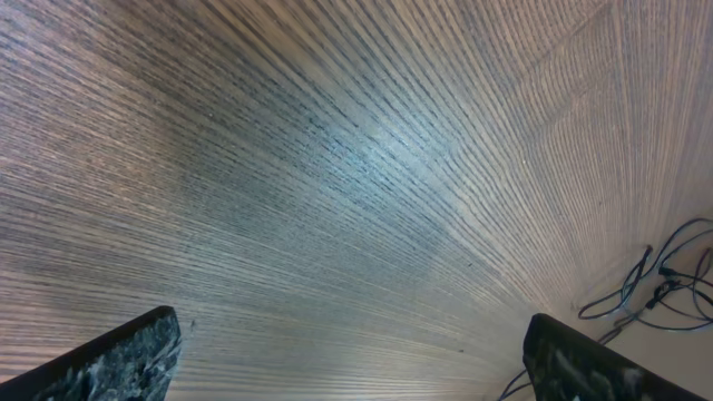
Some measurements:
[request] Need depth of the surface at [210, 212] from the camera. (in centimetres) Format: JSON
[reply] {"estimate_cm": 11.3}
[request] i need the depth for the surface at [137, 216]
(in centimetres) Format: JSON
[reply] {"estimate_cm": 10.3}
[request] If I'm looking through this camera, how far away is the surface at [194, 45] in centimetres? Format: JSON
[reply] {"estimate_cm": 8.2}
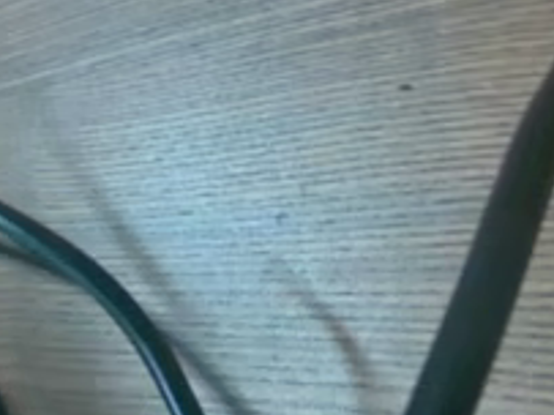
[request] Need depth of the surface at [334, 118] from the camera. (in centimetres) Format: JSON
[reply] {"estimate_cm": 21.9}
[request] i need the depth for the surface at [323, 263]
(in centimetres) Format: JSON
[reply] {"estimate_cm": 21.3}
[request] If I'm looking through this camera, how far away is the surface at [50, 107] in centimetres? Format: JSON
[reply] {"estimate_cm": 27.3}
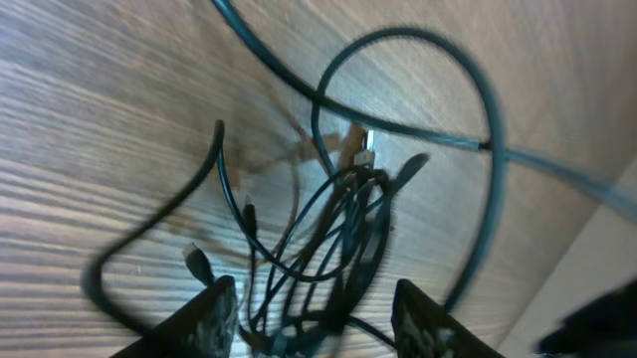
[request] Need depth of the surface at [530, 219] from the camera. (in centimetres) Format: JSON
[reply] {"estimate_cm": 50.3}
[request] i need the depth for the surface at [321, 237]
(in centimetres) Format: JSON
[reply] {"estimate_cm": 24.1}
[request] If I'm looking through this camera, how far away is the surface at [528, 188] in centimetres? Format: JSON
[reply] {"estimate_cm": 43.8}
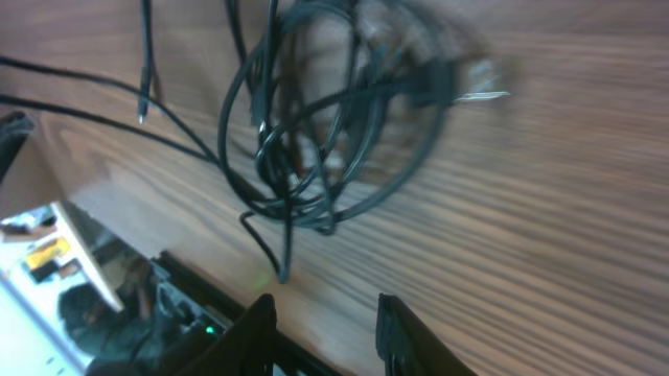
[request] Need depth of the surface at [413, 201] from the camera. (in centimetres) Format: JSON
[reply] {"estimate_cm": 15.3}
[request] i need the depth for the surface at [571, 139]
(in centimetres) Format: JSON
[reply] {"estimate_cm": 10.5}
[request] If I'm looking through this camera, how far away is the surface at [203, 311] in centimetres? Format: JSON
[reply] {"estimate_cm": 35.0}
